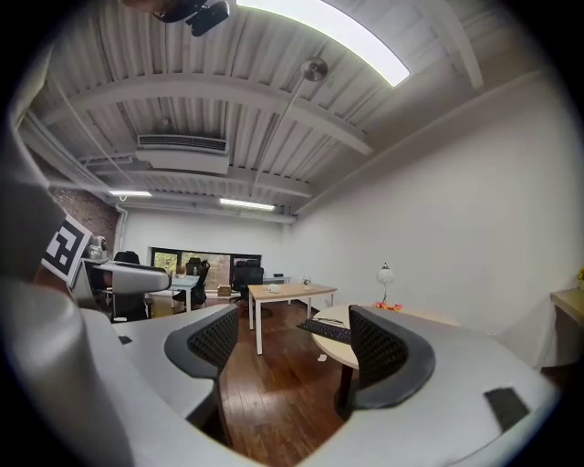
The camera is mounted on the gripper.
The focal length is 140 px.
Please identify which of pixel (372, 174) and pixel (290, 208) is nearest the camera.
Answer: pixel (372, 174)
Based on this photo, what's the distance between the keyboard at (323, 330) and pixel (239, 269)? Give it in meters.
Answer: 2.82 metres
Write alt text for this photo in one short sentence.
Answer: A wide-angle view past a robot gripper into an office with desks, chairs and a wooden floor.
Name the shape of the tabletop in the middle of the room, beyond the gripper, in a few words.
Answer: rectangular
please estimate depth for pixel (396, 247)
Give it in meters.
Answer: 1.53 metres
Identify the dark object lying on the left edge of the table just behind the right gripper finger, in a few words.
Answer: a black keyboard
What is the depth value of the keyboard at (323, 330)? Give it in meters.
Answer: 0.72 metres
